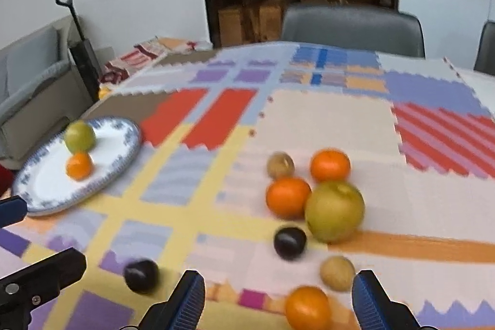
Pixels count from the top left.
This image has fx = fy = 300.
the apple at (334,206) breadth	2 inches
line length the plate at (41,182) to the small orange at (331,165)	15 inches
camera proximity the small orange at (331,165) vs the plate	The small orange
